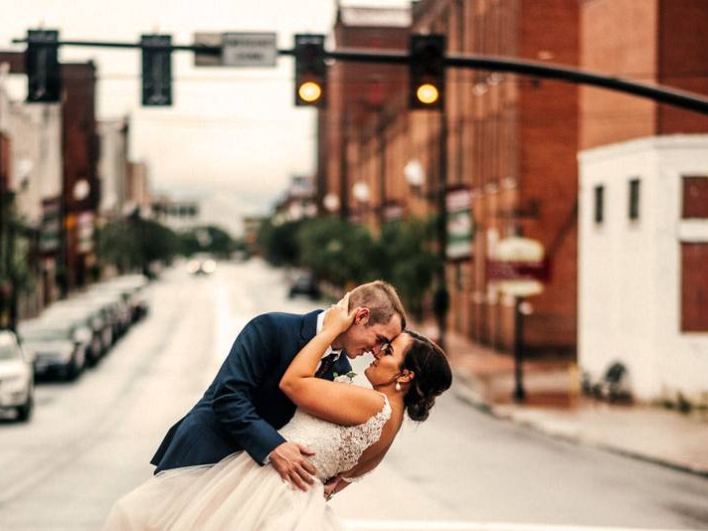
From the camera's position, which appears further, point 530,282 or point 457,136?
point 457,136

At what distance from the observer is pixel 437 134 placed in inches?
2278

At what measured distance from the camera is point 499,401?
29.4 meters

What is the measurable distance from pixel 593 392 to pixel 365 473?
86.3 feet

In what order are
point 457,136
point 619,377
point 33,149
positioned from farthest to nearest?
point 33,149 > point 457,136 > point 619,377

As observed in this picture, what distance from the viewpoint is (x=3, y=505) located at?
14989 millimetres

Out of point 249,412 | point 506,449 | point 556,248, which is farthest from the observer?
point 556,248

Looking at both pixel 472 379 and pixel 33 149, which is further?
pixel 33 149

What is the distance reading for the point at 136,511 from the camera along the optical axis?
17.5ft

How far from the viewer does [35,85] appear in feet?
52.0

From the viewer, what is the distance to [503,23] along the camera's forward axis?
4415 centimetres

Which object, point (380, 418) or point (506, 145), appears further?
point (506, 145)

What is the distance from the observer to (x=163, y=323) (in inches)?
2456

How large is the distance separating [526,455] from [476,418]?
6.60 metres

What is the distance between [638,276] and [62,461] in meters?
15.4

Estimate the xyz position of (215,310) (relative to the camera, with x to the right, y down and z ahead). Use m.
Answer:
(-8.07, 2.63, 74.23)

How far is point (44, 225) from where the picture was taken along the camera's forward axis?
46.4m

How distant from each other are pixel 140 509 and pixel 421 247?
138 ft

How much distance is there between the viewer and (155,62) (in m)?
15.8

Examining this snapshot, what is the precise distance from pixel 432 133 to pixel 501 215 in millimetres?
16129

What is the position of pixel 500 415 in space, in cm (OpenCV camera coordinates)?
(313, 319, 2728)

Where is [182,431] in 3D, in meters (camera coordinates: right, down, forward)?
(-0.73, 0.70, 5.43)

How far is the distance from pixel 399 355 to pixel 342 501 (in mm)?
10356
